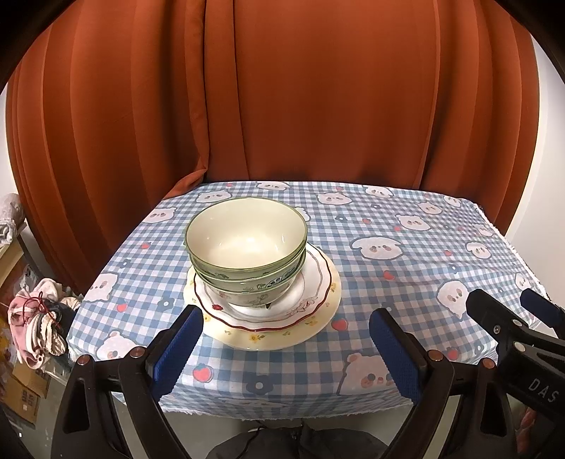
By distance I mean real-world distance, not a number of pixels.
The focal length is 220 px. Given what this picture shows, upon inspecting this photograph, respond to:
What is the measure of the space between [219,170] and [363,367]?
642mm

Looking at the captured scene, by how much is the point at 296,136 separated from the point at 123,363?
0.649 meters

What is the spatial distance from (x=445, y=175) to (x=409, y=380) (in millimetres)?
872

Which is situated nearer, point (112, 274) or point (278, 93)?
point (112, 274)

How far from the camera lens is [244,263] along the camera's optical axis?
9.76 inches

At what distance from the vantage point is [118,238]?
67.9 centimetres

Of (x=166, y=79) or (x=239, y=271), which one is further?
(x=166, y=79)

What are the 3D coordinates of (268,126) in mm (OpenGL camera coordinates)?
(-48, 347, -560)

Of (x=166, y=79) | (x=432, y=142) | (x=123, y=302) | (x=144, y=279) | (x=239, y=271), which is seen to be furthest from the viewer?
(x=432, y=142)

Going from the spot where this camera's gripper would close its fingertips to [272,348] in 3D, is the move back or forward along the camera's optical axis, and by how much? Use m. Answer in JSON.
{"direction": "forward", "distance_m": 0.078}

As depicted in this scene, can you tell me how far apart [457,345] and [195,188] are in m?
0.762

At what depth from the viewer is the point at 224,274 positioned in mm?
182

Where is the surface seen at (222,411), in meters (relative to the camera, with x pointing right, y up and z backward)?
(-0.087, -0.230, -0.231)

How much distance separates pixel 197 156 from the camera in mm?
596

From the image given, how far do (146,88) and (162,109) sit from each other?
0.100 meters

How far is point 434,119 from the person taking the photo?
49.6 centimetres

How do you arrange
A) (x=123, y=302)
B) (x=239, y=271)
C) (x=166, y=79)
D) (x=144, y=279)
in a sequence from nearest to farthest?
(x=239, y=271) < (x=123, y=302) < (x=144, y=279) < (x=166, y=79)

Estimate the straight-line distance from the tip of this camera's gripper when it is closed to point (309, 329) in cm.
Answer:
11.2

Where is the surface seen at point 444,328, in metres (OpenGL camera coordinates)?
(0.253, -0.129, -0.259)

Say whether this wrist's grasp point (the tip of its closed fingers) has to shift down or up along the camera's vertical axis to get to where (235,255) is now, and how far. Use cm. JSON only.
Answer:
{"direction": "up", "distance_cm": 2.5}

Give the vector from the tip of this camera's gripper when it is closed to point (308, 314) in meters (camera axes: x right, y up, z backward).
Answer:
(0.026, -0.039, -0.101)

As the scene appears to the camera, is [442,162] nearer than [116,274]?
No

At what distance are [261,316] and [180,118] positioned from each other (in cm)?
65.3

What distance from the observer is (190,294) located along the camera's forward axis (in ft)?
0.841

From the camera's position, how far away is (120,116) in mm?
423

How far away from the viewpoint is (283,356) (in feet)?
0.791

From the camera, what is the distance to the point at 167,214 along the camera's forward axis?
1.658ft
